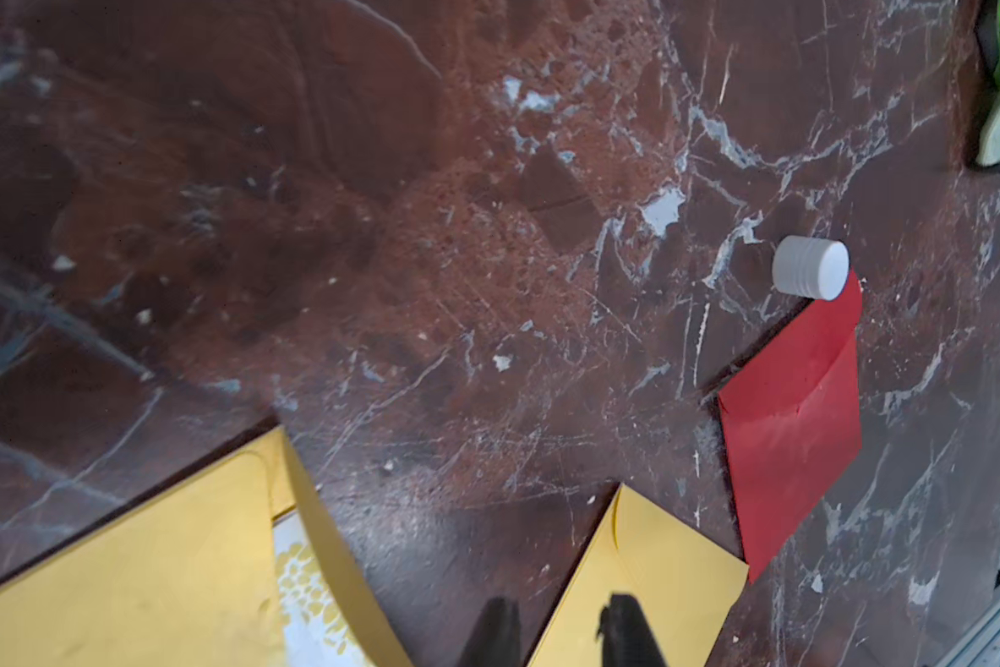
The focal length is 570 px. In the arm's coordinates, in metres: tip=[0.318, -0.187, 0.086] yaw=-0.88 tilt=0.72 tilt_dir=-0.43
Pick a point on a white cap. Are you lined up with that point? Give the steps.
White cap: pixel (810, 262)
Going straight down, the gripper lands at: (389, 465)
Error right in the picture ≈ 0.174 m
Error up in the picture ≈ 0.041 m
Picture right, in the arm's axes = (cos(yaw), sin(yaw)) = (cos(-0.88), sin(-0.88)) = (0.637, -0.771)
Picture up, in the arm's axes = (-sin(yaw), cos(yaw)) = (0.771, 0.637)
Move = error right × picture right + error up × picture up = 0.174 × (0.637, -0.771) + 0.041 × (0.771, 0.637) = (0.142, -0.108) m
Goal = tip + move = (0.318, -0.187) + (0.142, -0.108) = (0.460, -0.295) m
Length of the move = √(0.142² + (-0.108)²) = 0.178 m
Lined up (within 0.02 m)? 0.178 ≥ 0.02, so no
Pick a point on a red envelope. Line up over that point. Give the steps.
Red envelope: pixel (793, 431)
Going straight down, the gripper lands at: (389, 465)
Error right in the picture ≈ 0.194 m
Error up in the picture ≈ -0.037 m, after correcting for the viewing angle (in raw pixels, the point is above the landing spot)
Picture right, in the arm's axes = (cos(yaw), sin(yaw)) = (cos(-0.88), sin(-0.88)) = (0.637, -0.771)
Picture up, in the arm's axes = (-sin(yaw), cos(yaw)) = (0.771, 0.637)
Move = error right × picture right + error up × picture up = 0.194 × (0.637, -0.771) + (-0.037) × (0.771, 0.637) = (0.095, -0.173) m
Goal = tip + move = (0.318, -0.187) + (0.095, -0.173) = (0.413, -0.360) m
Length of the move = √(0.095² + (-0.173)²) = 0.197 m
Lined up already (within 0.02 m)? 0.197 ≥ 0.02, so no
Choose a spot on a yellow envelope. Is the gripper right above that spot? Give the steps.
Yellow envelope: pixel (646, 558)
Going straight down, the gripper lands at: (389, 465)
Error right in the picture ≈ 0.097 m
Error up in the picture ≈ -0.062 m
Picture right, in the arm's axes = (cos(yaw), sin(yaw)) = (cos(-0.88), sin(-0.88)) = (0.637, -0.771)
Picture up, in the arm's axes = (-sin(yaw), cos(yaw)) = (0.771, 0.637)
Move = error right × picture right + error up × picture up = 0.097 × (0.637, -0.771) + (-0.062) × (0.771, 0.637) = (0.014, -0.114) m
Goal = tip + move = (0.318, -0.187) + (0.014, -0.114) = (0.332, -0.301) m
Length of the move = √(0.014² + (-0.114)²) = 0.115 m
Lined up (within 0.02 m)? 0.115 ≥ 0.02, so no
